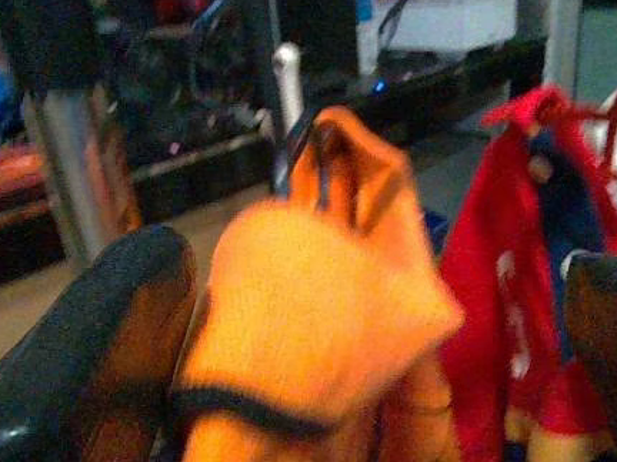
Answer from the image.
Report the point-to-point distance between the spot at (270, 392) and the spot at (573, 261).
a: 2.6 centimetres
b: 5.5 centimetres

b: 5.5 centimetres

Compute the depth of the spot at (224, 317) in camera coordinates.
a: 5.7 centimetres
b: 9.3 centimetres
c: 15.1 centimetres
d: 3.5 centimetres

b: 9.3 centimetres

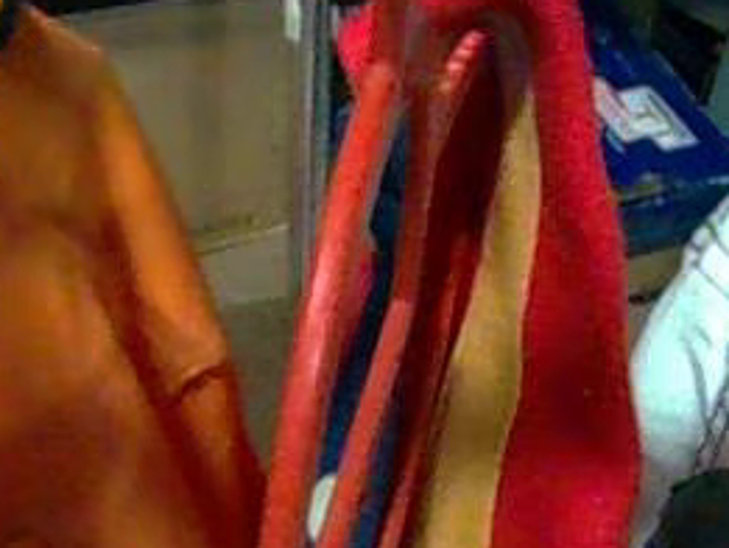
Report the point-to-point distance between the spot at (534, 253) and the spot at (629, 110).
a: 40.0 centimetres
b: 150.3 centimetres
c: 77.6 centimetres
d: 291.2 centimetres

c: 77.6 centimetres

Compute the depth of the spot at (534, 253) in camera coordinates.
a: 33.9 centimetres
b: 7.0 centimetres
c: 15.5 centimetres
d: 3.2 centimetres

c: 15.5 centimetres

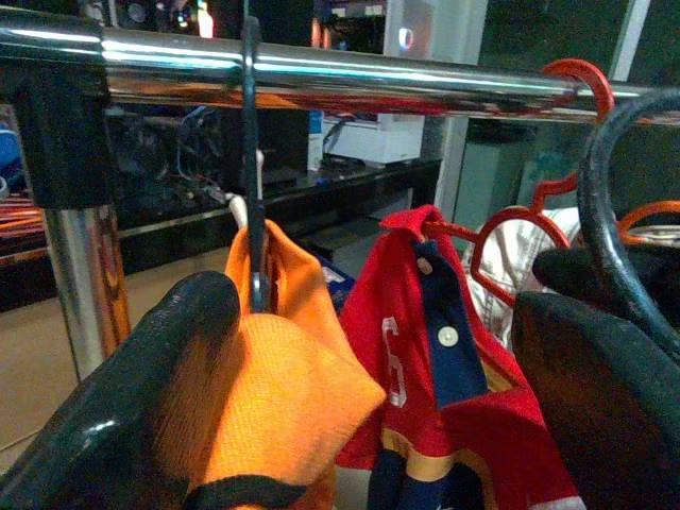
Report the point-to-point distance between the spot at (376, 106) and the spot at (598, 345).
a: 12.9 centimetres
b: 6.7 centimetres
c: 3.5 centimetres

a: 12.9 centimetres

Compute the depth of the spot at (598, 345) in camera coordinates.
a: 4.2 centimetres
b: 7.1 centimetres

b: 7.1 centimetres

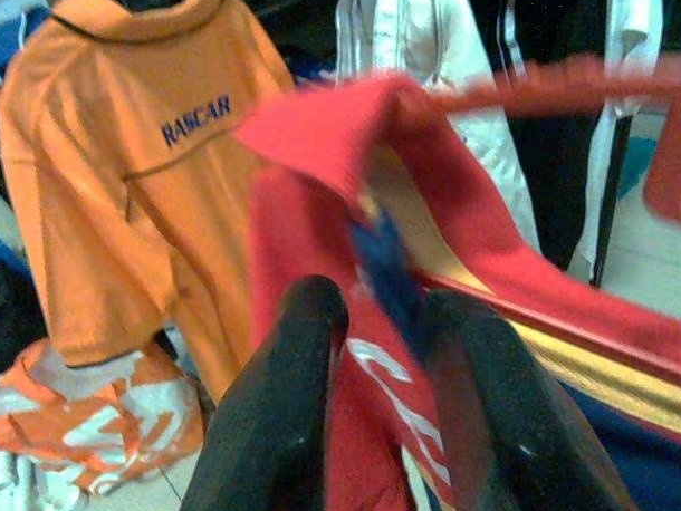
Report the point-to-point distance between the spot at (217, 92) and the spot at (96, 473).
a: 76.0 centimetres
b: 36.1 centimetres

a: 76.0 centimetres

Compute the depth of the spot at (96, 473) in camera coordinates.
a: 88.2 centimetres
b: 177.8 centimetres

a: 88.2 centimetres

